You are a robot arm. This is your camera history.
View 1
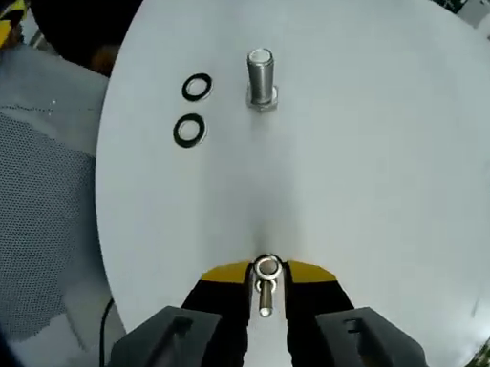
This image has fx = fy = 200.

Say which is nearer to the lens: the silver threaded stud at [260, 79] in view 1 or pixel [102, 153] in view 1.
The silver threaded stud at [260, 79] in view 1 is nearer the lens.
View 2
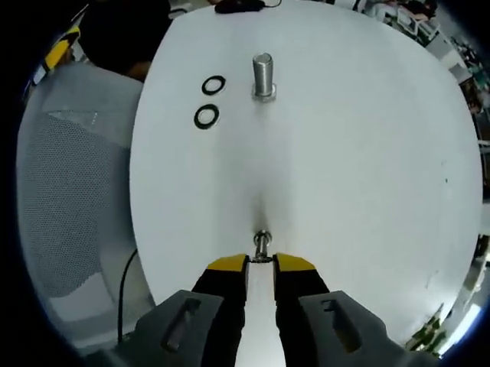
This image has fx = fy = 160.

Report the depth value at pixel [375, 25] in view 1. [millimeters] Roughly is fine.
Looks like 185 mm.
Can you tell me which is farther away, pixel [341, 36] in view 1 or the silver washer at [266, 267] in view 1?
Probably pixel [341, 36] in view 1.
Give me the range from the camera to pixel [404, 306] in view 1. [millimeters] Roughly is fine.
It's 154 mm away.
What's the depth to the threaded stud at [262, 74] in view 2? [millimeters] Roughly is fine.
Approximately 134 mm.
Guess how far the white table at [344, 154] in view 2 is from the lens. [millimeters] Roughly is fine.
Its depth is about 172 mm.
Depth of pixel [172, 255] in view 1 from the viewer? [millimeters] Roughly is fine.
It's 187 mm away.
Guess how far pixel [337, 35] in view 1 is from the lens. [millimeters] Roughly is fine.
I'd estimate 189 mm.
